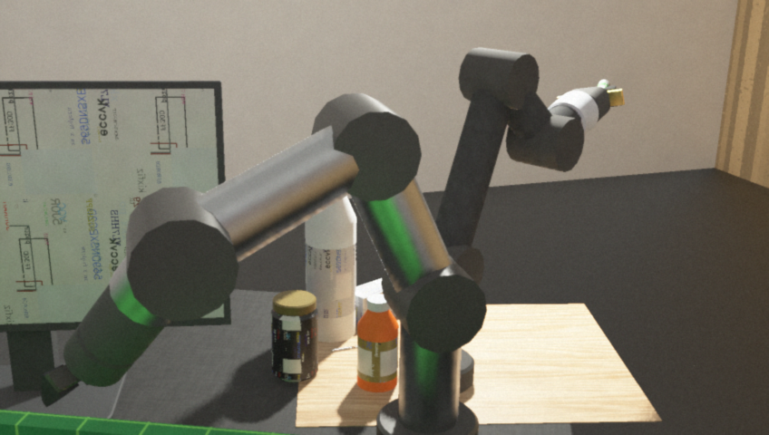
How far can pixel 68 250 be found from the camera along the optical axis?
110.3 centimetres

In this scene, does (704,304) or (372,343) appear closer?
(372,343)

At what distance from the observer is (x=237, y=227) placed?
31.76 inches

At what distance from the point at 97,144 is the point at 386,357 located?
1.510 ft

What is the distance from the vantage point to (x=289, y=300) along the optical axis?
47.28 inches

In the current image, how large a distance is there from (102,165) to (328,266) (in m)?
0.370

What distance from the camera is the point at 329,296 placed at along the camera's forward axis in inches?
51.72

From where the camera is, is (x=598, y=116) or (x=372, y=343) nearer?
(x=372, y=343)

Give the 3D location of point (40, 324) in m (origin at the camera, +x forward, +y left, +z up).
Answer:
(1.130, 0.440, -0.138)

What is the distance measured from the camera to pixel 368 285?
1415mm

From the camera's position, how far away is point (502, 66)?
3.709 feet

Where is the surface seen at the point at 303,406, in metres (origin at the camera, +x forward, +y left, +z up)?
(1.159, 0.107, -0.248)

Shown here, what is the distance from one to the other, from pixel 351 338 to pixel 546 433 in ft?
1.187

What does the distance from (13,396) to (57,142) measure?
350 mm

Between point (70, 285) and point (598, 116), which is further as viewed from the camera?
point (598, 116)

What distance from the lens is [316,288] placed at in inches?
51.80

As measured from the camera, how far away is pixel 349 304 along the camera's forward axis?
4.373 feet
